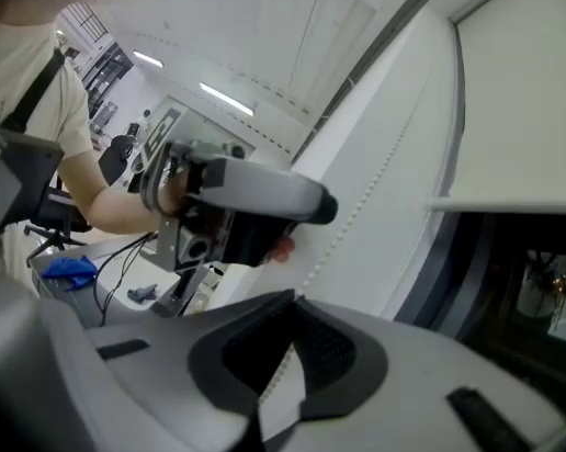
From where the picture was taken, the spot at x=253, y=57 is about 1439 millimeters away.
The depth of the spot at x=170, y=81 is 3036 millimeters.
Depth-wise, of the spot at x=400, y=279 and the spot at x=192, y=99, the nearer is the spot at x=400, y=279.
In camera coordinates, the spot at x=382, y=218 has a depth of 200 millimeters.
The distance from the camera to the spot at x=182, y=176 is 118 millimeters.
The spot at x=165, y=149 sits 100 millimeters from the camera.
